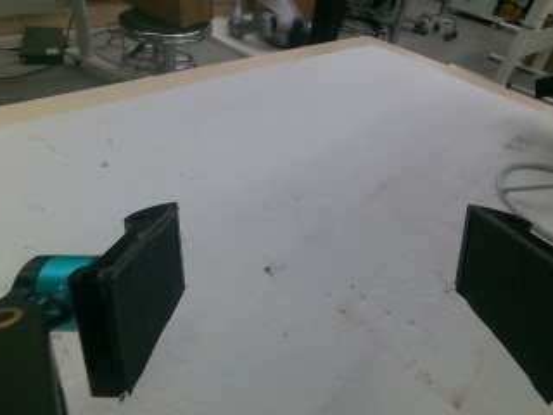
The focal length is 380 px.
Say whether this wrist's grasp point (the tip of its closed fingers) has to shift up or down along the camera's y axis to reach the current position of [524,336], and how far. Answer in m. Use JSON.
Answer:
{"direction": "down", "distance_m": 0.020}

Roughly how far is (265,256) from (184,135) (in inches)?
6.09

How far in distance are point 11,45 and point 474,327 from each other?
7.692 feet

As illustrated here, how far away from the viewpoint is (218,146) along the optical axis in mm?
327

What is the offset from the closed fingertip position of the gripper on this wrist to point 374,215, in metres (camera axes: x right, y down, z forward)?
(0.062, 0.000, 0.172)

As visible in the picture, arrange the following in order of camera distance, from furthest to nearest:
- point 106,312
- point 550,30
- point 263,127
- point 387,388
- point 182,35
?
point 550,30
point 182,35
point 263,127
point 387,388
point 106,312

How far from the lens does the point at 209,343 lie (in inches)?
7.34

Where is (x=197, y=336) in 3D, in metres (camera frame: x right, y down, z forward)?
(-0.039, 0.065, 0.188)

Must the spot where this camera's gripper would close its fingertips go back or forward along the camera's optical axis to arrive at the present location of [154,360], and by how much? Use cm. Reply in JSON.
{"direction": "forward", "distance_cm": 6.4}

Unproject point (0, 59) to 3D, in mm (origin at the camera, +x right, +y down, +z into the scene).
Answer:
(-1276, -685, 1732)

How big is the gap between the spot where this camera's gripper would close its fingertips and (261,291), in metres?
0.11

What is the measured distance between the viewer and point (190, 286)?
0.693ft

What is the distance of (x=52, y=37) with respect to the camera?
1.90m

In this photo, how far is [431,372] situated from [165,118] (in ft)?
0.97

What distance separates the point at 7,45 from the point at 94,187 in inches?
84.19

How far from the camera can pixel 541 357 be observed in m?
0.07

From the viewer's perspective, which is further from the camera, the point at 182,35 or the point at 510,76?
the point at 510,76

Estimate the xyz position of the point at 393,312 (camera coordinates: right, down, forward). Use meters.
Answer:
(0.068, 0.061, 0.217)

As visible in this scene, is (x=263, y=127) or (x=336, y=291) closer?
(x=336, y=291)

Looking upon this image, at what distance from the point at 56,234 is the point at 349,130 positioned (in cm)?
28.0

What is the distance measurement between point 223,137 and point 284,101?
11.1 centimetres

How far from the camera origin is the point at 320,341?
0.20 metres

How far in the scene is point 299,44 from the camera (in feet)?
7.56

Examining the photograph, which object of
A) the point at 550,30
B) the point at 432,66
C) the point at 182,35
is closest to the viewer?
the point at 432,66

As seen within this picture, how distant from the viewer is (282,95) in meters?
0.43

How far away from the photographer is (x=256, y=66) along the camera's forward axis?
49.4 cm

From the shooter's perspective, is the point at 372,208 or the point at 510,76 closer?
the point at 372,208
